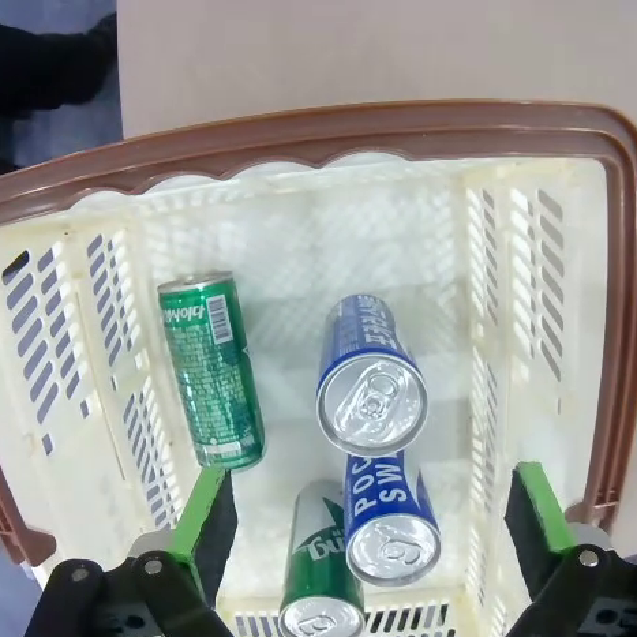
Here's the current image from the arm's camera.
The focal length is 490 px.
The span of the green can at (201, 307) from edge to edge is 48mm.
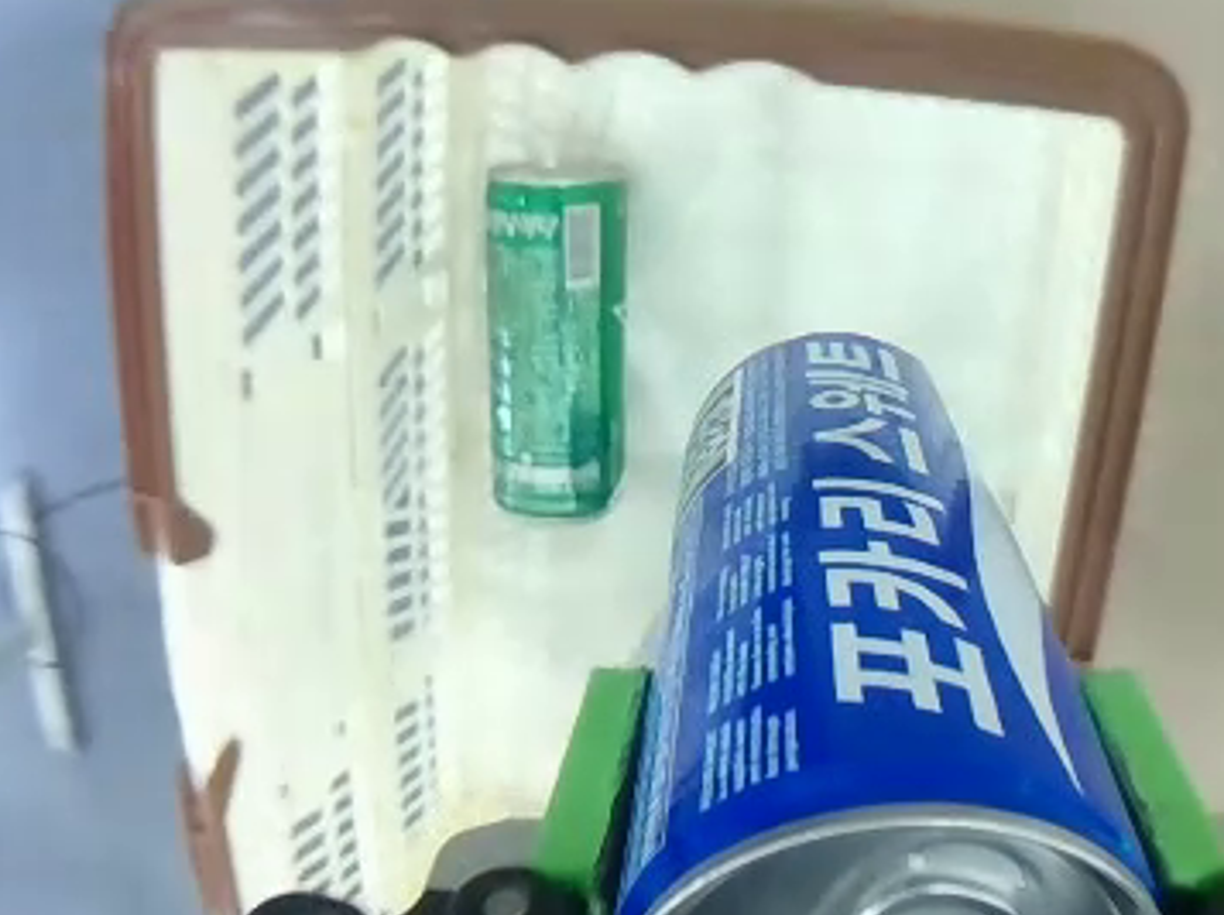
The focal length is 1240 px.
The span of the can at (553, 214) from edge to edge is 47mm.
